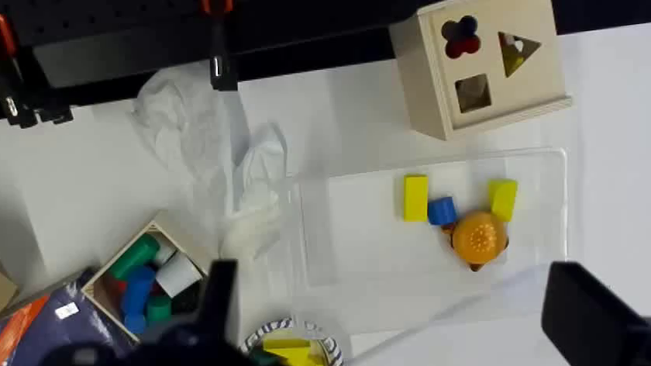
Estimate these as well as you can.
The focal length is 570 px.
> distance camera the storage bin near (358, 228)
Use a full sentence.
Relative to the camera, the storage bin near (358, 228) sits at a depth of 772 millimeters.
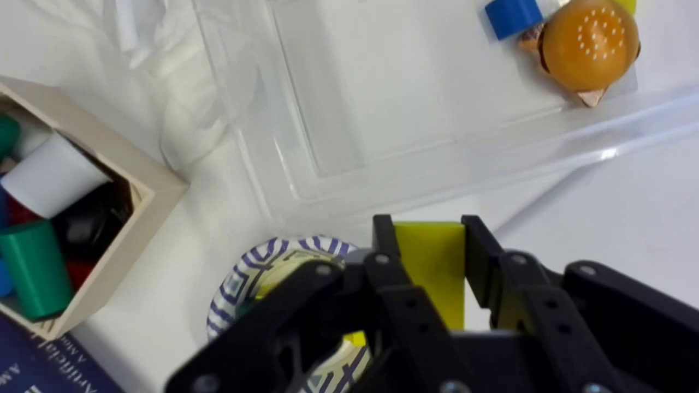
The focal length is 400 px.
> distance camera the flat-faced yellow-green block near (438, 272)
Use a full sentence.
Relative to the camera, the flat-faced yellow-green block near (438, 272) sits at a depth of 165 millimeters.
